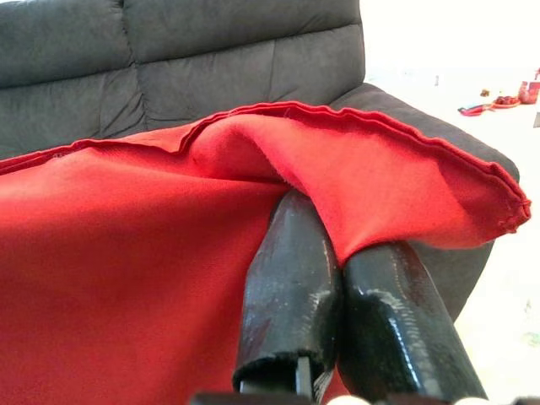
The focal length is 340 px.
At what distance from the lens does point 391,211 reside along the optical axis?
0.208 ft

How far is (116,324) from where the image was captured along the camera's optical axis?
0.335 ft

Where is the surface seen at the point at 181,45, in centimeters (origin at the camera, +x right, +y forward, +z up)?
(-24.4, 92.9, 41.7)

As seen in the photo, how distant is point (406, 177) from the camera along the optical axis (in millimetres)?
67

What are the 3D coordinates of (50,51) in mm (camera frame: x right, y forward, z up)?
(-592, 909, 392)

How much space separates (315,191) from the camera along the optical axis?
6.8 cm

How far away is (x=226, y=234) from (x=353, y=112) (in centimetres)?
4.6

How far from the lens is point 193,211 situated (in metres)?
0.09

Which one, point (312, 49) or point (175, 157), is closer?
point (175, 157)

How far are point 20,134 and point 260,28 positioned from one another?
2.381ft

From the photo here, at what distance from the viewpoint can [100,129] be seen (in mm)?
962

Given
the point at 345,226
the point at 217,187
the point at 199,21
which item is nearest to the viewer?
the point at 345,226

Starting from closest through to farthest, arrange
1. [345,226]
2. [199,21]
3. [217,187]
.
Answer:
[345,226], [217,187], [199,21]

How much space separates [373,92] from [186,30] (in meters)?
0.54

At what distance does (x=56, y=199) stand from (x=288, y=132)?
63 mm

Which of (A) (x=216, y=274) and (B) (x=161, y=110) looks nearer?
(A) (x=216, y=274)

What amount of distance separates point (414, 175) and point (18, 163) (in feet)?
0.36

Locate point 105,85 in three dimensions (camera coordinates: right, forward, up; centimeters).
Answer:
(-46.7, 95.9, 31.6)

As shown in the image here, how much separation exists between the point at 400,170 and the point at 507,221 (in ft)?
0.08

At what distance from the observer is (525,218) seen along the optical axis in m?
0.07

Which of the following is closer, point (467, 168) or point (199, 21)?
point (467, 168)

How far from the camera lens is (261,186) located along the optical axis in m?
0.09

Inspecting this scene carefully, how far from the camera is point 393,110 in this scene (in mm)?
788
